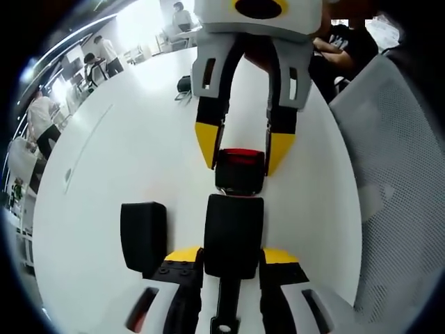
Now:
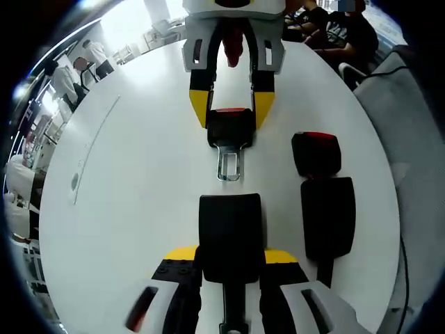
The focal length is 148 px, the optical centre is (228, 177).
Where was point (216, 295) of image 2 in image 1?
[135, 276]
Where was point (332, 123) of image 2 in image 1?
hidden
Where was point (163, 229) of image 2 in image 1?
[111, 217]
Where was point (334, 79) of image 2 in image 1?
hidden
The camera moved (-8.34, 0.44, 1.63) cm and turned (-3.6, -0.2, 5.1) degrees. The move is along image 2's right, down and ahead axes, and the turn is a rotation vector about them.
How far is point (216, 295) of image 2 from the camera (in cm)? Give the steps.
Same point in image 1: (135, 276)
Lens distortion: too large to triangulate
Depth by eye ≈ 10.4 cm
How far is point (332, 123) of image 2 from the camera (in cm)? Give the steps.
Same point in image 1: hidden, so can't triangulate
Depth by eye ≈ 15.8 cm
